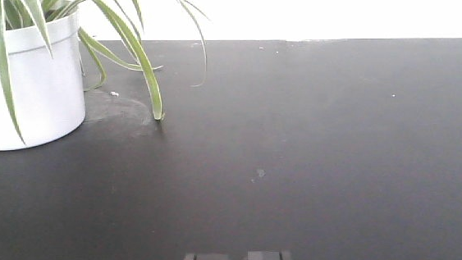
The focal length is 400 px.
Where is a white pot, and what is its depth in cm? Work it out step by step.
Location: (46, 83)
Edges: (28, 27), (37, 144)
Size in the image = √((37 - 28)² + (144 - 27)²) = 117 px
Physical size ≈ 12.6 cm
Depth = focal length · physical size / size in the image = 400 · 12.6 / 117 = 43.1 cm
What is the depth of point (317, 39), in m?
0.80
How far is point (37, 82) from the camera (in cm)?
42.1
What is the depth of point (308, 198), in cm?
37.1
